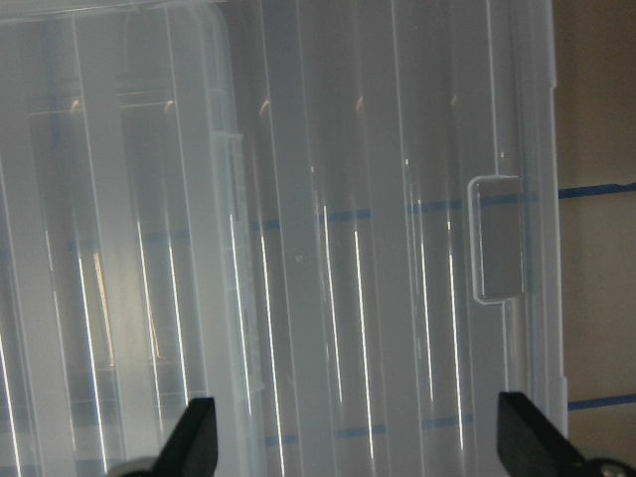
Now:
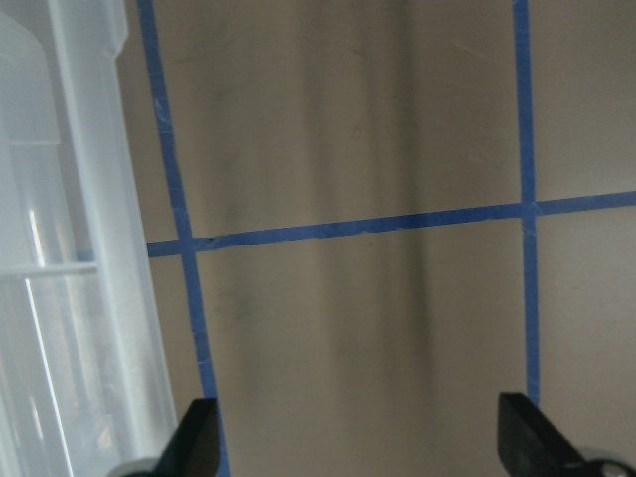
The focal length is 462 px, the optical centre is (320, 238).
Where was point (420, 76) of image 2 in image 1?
[453, 113]
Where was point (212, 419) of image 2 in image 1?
on the gripper
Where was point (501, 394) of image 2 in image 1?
on the gripper
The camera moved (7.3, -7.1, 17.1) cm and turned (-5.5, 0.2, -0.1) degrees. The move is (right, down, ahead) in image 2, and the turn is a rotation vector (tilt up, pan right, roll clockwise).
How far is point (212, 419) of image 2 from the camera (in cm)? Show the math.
Match in image 1: it moves with the camera, so can't triangulate
Estimated depth: about 13.7 cm
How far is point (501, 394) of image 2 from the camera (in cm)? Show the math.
Match in image 1: it moves with the camera, so can't triangulate
Estimated depth: about 14.1 cm
